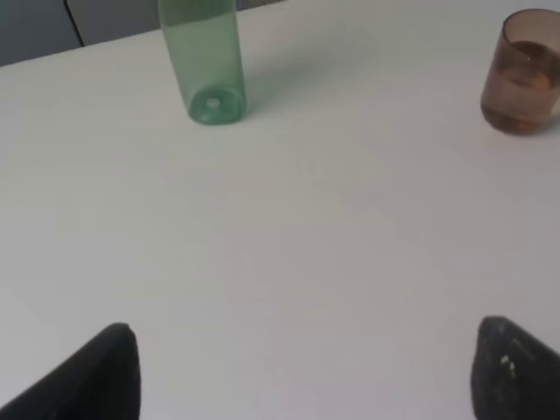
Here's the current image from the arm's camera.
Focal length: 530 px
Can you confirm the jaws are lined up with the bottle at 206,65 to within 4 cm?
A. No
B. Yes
A
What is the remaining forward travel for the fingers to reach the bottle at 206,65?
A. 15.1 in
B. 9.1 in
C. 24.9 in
A
